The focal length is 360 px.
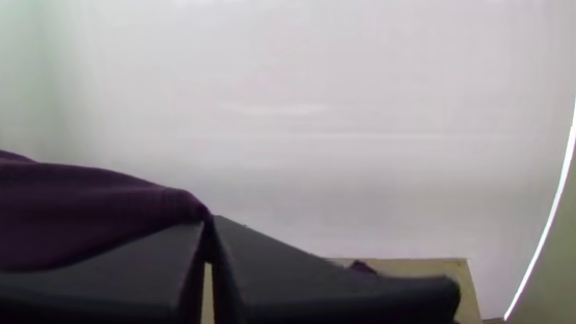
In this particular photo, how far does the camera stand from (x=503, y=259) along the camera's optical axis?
84.2 centimetres

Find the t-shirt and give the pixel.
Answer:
[24, 206]

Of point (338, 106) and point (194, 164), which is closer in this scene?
point (338, 106)

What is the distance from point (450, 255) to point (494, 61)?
492 millimetres

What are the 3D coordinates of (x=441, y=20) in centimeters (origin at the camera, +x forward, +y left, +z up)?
(61.7, -31.5, 26.4)

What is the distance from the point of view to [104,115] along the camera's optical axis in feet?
2.729

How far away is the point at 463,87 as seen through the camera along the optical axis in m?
0.670

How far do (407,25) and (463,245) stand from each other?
1.839ft

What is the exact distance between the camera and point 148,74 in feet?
2.500

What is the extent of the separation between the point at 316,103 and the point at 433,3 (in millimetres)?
321

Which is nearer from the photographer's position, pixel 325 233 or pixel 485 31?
pixel 485 31

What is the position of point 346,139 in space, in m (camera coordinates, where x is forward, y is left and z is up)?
(0.761, -0.126, 0.046)

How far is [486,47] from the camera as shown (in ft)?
2.044

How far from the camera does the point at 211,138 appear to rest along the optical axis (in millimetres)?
813

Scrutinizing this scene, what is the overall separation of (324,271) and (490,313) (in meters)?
1.196

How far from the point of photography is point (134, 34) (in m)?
0.722

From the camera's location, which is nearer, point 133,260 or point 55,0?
point 133,260

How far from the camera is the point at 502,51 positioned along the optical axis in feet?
2.034
